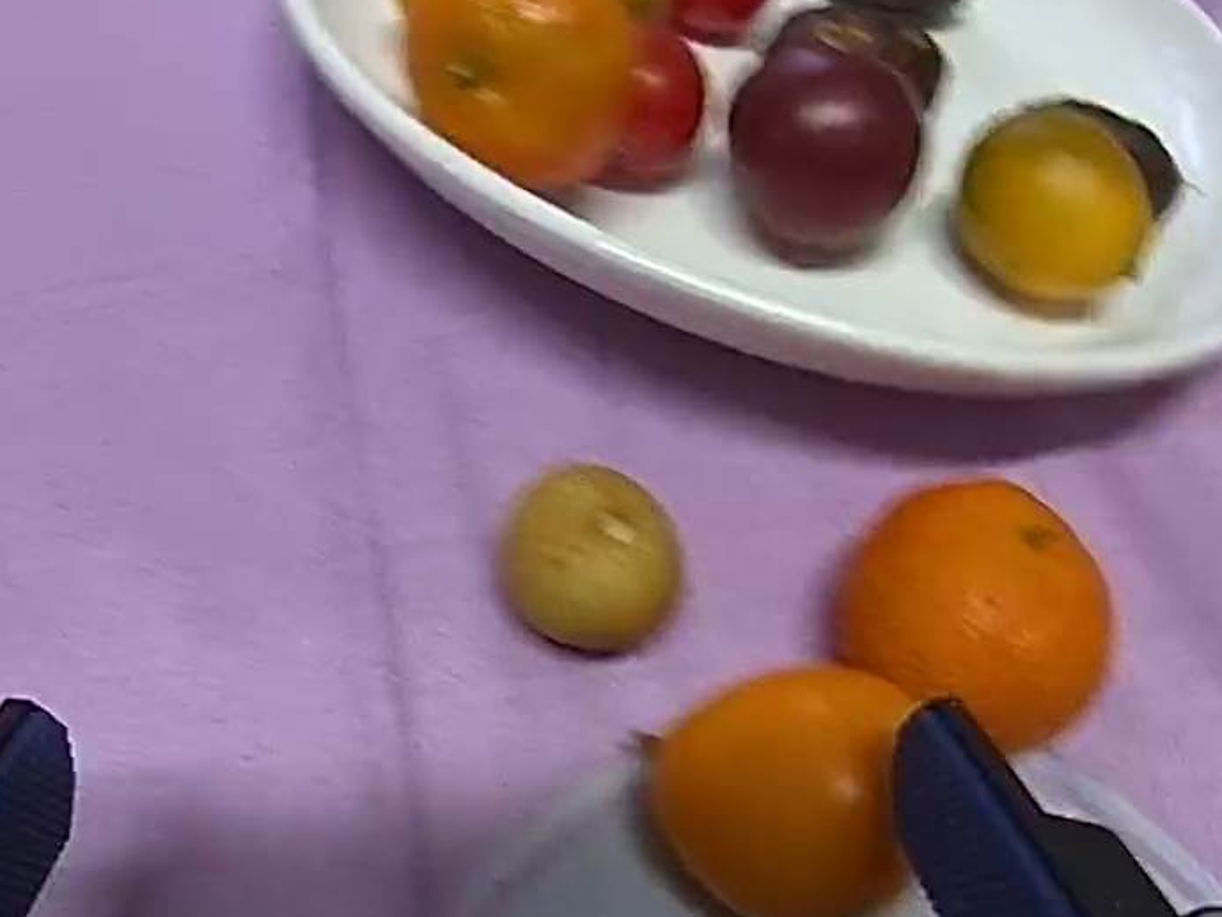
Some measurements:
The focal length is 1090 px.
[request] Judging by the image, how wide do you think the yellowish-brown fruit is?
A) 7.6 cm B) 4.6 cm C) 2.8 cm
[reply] C
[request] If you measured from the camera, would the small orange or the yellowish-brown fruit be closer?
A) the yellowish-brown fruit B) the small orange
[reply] B
